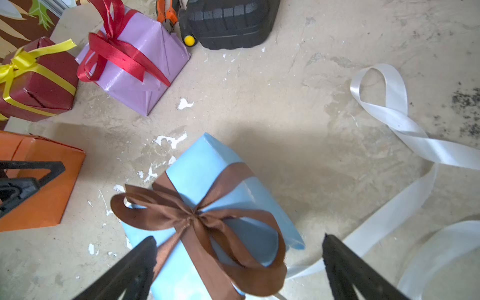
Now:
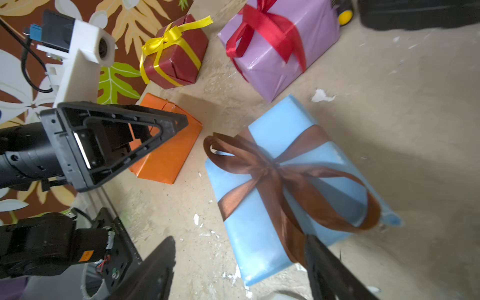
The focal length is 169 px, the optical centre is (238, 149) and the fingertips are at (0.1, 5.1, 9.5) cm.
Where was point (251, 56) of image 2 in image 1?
[107, 79]
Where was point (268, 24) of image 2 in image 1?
[114, 51]
